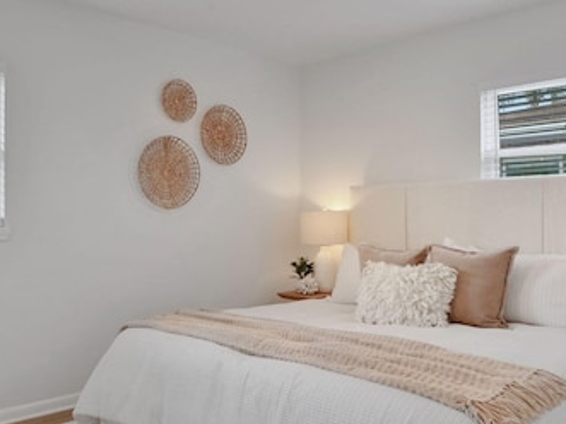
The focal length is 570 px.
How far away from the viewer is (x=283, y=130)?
497 centimetres

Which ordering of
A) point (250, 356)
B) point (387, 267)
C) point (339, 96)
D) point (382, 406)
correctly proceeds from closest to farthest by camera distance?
point (382, 406) → point (250, 356) → point (387, 267) → point (339, 96)

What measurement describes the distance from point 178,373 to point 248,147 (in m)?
2.54

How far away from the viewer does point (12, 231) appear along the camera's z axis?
132 inches

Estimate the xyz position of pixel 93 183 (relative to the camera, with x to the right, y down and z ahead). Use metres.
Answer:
(-1.26, -0.19, 3.73)

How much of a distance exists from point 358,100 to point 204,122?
4.20 ft

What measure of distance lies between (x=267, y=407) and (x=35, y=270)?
2.05 m

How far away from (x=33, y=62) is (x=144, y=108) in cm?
79

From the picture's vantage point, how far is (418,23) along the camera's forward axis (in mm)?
4000

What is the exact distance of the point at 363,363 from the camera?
2141 mm

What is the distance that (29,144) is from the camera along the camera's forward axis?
3.44m

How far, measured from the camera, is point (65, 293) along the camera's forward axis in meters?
3.59

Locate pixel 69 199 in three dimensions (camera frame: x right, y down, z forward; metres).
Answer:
(-1.38, -0.08, 3.61)

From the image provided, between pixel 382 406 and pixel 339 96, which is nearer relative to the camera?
pixel 382 406

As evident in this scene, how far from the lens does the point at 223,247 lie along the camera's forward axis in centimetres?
447

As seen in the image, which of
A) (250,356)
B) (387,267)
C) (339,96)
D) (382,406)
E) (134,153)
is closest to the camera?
(382,406)

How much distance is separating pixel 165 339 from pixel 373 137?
257 centimetres

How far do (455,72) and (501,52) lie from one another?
0.34m

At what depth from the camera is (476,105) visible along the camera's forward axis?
3.97m

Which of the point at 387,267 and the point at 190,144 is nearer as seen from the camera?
the point at 387,267

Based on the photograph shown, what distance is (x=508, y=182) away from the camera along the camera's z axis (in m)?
3.66

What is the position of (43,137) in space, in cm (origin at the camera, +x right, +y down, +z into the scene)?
(-149, -46, 350)
